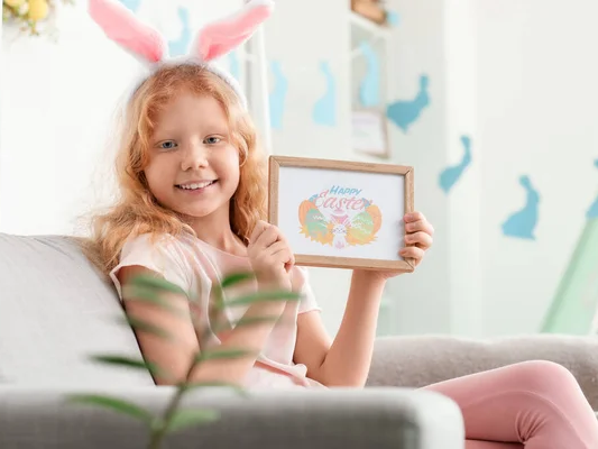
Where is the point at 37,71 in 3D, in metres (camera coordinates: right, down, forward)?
(-0.51, -0.30, 1.88)

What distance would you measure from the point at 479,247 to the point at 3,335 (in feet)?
9.45

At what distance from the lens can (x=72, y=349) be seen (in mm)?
981

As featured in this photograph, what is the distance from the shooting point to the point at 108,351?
104 centimetres

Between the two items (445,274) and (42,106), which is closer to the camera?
(42,106)

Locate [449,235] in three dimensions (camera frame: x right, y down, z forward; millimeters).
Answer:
(548, 39, 3470)

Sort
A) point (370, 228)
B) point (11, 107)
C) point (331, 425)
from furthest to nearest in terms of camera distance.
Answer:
point (11, 107)
point (370, 228)
point (331, 425)

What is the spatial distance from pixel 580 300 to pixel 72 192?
2054 mm

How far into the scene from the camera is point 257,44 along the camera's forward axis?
113 inches

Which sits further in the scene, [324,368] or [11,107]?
[11,107]

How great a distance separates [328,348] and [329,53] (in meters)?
1.86

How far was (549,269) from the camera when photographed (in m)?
3.49

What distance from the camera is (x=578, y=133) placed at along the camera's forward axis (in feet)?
11.4

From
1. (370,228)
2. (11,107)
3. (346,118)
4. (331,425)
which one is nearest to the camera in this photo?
(331,425)

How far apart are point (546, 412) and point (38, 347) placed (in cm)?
64

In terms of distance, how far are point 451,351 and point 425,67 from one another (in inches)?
81.5

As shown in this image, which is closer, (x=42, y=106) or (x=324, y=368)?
(x=324, y=368)

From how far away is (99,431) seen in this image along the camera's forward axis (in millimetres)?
632

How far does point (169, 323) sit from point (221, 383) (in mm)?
901

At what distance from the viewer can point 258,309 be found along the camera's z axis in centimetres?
113

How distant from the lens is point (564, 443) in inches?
45.8

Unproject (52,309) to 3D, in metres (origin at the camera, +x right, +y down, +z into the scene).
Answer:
(-0.26, 0.09, 1.01)

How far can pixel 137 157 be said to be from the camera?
1.43 meters
